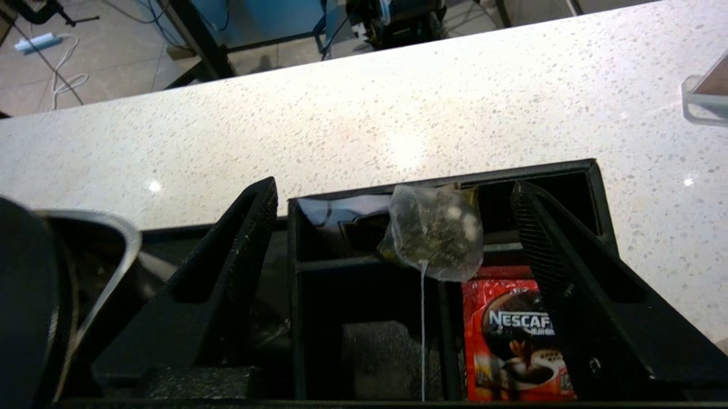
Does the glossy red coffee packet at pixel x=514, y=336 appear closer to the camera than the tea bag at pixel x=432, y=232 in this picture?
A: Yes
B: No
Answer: B
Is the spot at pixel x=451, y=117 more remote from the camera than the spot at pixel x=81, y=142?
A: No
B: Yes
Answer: A
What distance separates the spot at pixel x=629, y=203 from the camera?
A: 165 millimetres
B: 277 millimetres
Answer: B
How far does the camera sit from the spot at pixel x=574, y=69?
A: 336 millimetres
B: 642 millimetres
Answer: A
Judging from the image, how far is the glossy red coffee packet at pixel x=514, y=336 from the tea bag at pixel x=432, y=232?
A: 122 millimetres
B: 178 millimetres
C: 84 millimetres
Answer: C
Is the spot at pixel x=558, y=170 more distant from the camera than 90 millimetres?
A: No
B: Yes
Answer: B
